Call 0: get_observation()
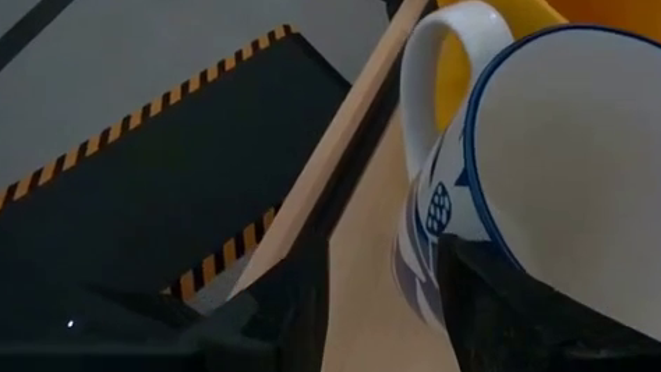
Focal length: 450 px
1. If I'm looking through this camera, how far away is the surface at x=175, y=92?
About 1254 mm from the camera.
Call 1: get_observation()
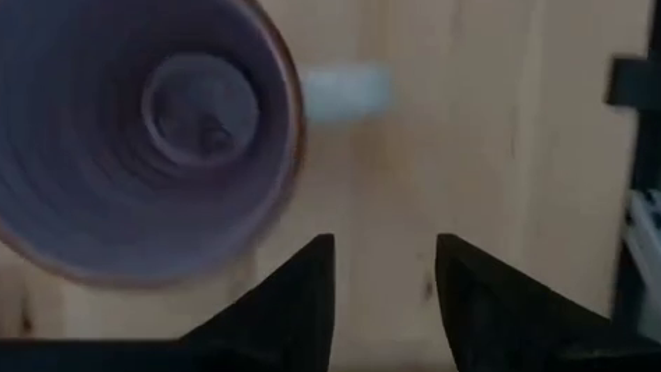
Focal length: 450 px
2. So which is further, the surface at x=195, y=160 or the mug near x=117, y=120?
The surface at x=195, y=160, it's more distant.
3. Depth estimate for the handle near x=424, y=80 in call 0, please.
Roughly 153 mm from the viewpoint.
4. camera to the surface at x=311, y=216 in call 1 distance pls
226 mm, roughly.
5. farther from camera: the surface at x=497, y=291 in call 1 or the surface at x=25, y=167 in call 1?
The surface at x=25, y=167 in call 1 lies farther out.
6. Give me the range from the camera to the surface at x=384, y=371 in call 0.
That's 241 mm.
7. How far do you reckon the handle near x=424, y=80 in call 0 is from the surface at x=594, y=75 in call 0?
54 mm
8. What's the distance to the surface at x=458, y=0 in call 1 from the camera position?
Maybe 212 mm.
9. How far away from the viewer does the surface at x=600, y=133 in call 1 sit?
231 mm.
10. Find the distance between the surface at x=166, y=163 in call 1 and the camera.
203 mm, roughly.
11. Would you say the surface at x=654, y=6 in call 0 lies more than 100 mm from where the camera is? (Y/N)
Y
